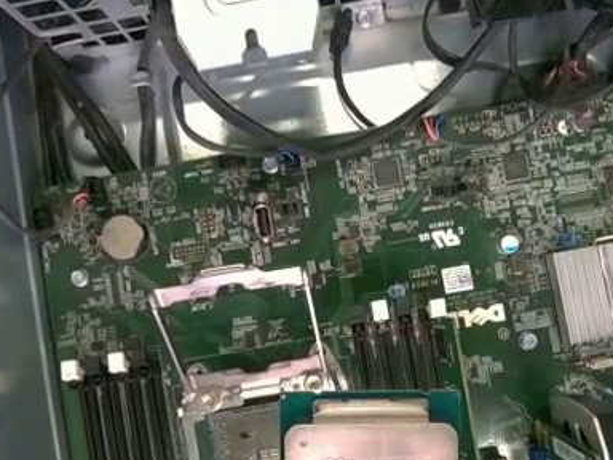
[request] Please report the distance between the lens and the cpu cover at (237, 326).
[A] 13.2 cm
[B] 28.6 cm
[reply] [B] 28.6 cm
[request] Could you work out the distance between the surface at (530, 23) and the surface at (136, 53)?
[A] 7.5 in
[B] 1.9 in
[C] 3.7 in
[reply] [A] 7.5 in
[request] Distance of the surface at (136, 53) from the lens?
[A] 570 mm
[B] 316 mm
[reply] [B] 316 mm
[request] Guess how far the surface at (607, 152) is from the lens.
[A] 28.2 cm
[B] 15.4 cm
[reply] [A] 28.2 cm
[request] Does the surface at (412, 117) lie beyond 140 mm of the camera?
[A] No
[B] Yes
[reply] [B] Yes
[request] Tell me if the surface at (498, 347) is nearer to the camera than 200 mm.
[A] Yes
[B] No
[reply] [B] No
